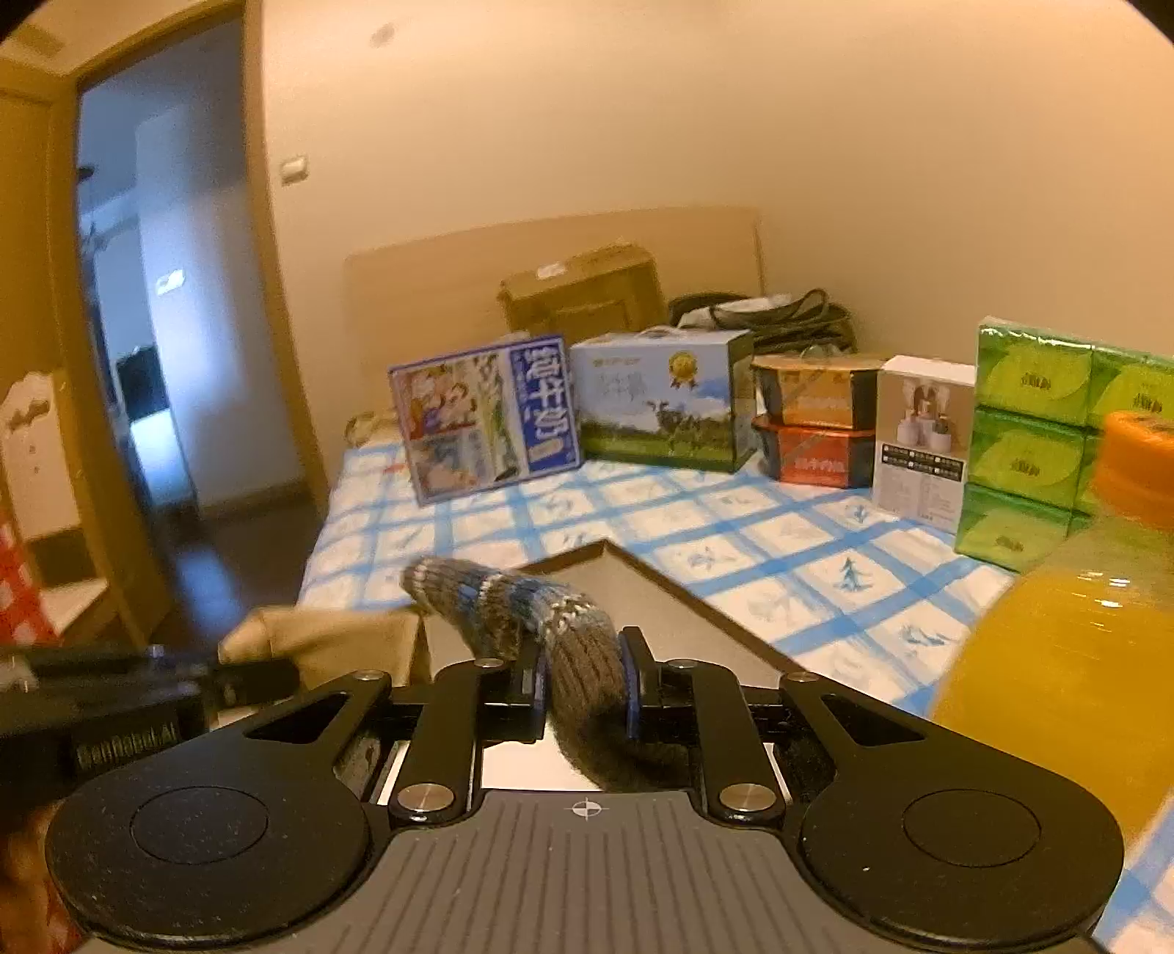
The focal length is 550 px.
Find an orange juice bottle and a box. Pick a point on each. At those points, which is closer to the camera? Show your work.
Orange juice bottle: at (1029, 660), depth ≈ 9.2 cm
Box: at (483, 415), depth ≈ 85.0 cm
Comparison: 9.2 < 85.0
Closer to the camera: orange juice bottle
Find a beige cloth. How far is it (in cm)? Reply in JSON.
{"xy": [328, 643], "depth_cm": 19.6}
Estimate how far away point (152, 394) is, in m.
2.285
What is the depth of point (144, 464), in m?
2.406
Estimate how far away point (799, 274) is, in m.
1.531
